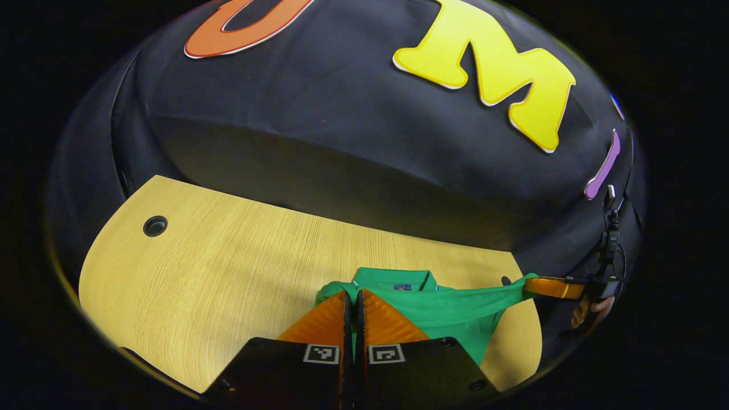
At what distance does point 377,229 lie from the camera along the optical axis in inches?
16.41

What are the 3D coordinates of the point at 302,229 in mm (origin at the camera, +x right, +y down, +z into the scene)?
(-122, 50, 347)

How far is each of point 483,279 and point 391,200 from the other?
0.361 metres

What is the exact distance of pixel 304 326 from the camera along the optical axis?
0.267 feet

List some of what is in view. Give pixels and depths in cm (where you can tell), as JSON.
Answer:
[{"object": "wooden table", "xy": [228, 267]}, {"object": "collar", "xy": [398, 279], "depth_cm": 30.6}, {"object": "green polo shirt", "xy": [450, 316]}]

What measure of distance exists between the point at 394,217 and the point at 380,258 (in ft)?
0.356

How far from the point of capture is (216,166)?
0.281m

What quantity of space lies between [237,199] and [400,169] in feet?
1.156

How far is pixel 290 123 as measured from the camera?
244mm

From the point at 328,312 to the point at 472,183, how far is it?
0.375 meters

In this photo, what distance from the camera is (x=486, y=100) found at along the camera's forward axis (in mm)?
212

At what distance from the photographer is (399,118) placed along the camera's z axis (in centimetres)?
24.8

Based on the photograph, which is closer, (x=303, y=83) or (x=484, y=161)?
(x=303, y=83)

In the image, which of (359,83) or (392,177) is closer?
(359,83)

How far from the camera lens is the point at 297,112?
0.233 m

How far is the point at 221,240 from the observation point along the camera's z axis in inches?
9.89

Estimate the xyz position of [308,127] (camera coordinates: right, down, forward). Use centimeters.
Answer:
(-8.7, -14.3, 25.3)
